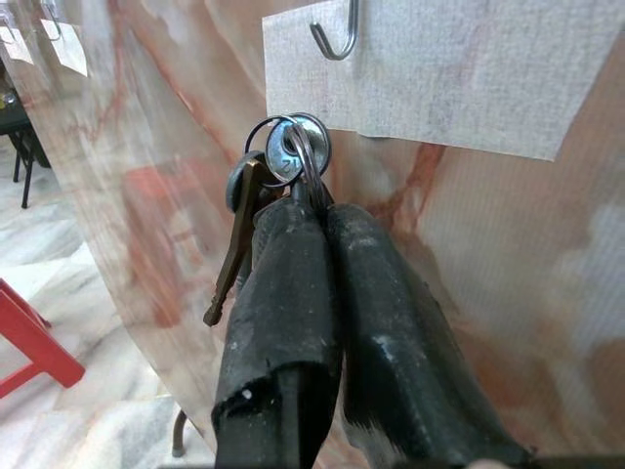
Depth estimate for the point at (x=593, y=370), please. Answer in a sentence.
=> Measured from the camera, the point at (x=593, y=370) is 91mm away.
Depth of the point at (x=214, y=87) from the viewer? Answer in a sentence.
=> In camera coordinates, the point at (x=214, y=87) has a depth of 161mm.
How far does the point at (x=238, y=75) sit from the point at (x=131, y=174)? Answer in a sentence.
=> From the point at (x=131, y=174) to the point at (x=238, y=75) it is 200mm.
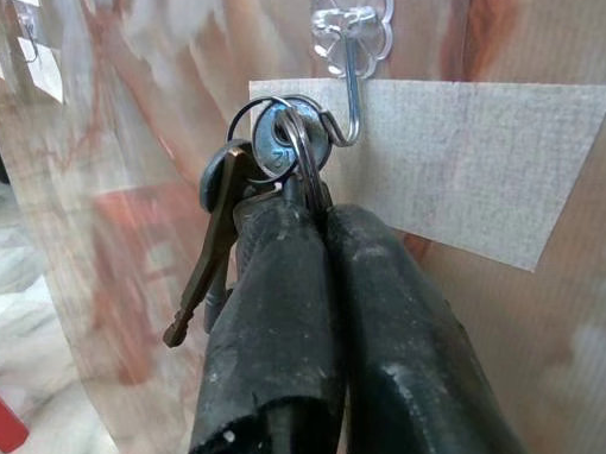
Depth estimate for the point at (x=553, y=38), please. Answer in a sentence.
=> Measured from the camera, the point at (x=553, y=38) is 76mm away.
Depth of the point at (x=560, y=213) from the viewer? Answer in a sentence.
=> In camera coordinates, the point at (x=560, y=213) has a depth of 84mm.
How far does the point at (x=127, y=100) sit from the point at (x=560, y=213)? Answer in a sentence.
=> From the point at (x=560, y=213) to the point at (x=127, y=100) it is 198mm.
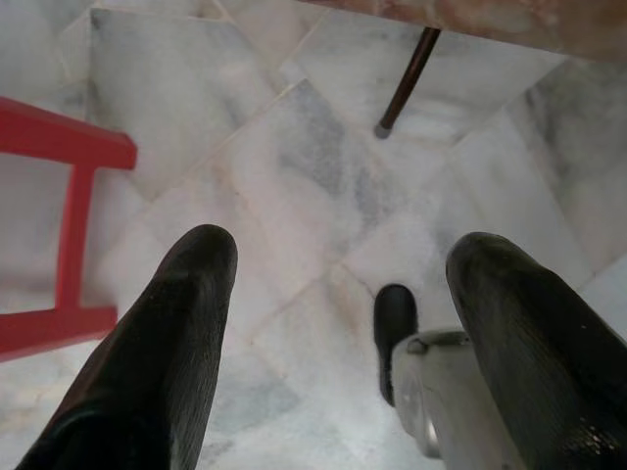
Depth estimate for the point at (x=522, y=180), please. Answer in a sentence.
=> Measured from the camera, the point at (x=522, y=180) is 652mm away.
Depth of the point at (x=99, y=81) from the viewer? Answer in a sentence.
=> In camera coordinates, the point at (x=99, y=81) has a depth of 658mm.
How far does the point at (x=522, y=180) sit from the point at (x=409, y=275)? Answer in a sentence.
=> From the point at (x=409, y=275) to the point at (x=522, y=180) it is 246mm.
